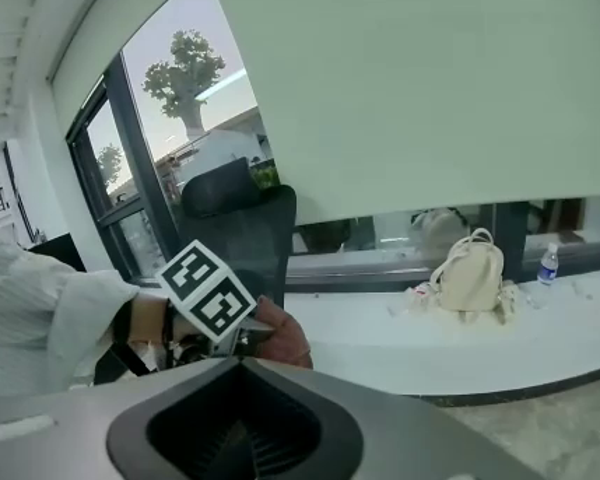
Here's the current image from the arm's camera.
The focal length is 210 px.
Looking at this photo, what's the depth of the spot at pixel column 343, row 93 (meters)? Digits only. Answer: 0.598
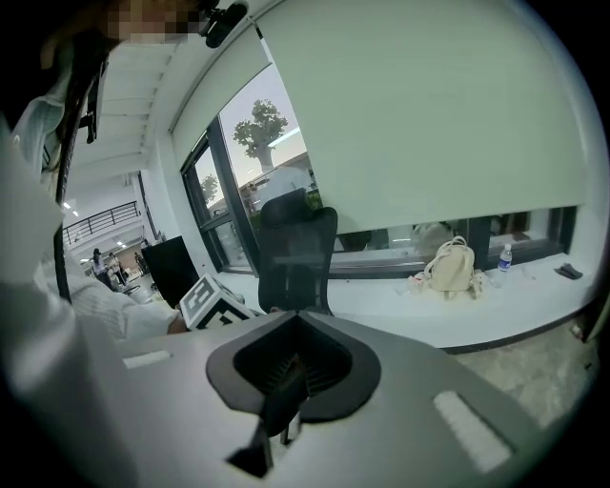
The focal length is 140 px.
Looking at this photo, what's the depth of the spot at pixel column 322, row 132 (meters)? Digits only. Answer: 0.620
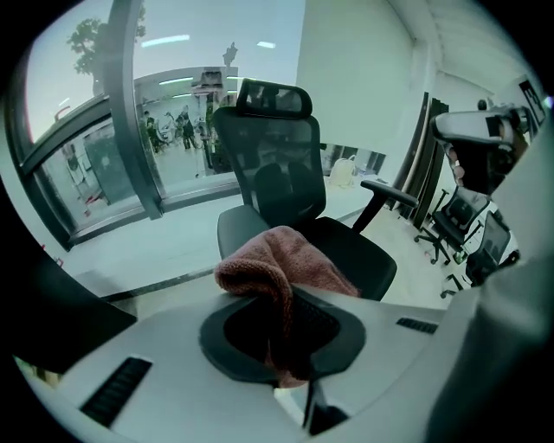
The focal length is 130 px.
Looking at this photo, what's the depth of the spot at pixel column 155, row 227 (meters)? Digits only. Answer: 0.596
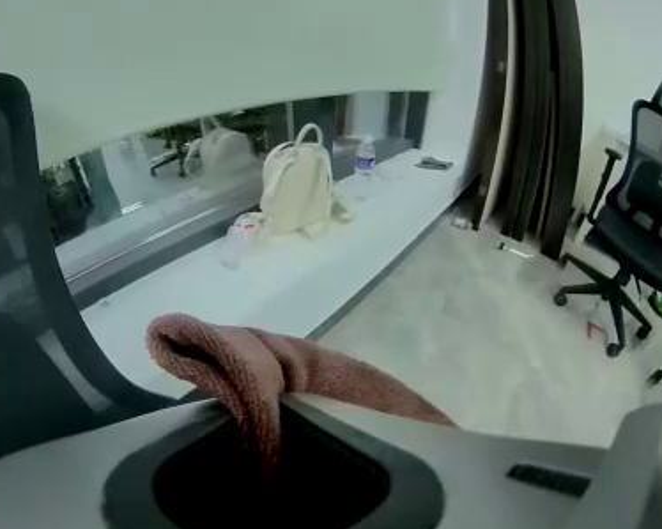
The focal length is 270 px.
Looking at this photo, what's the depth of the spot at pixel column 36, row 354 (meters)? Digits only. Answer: 0.166
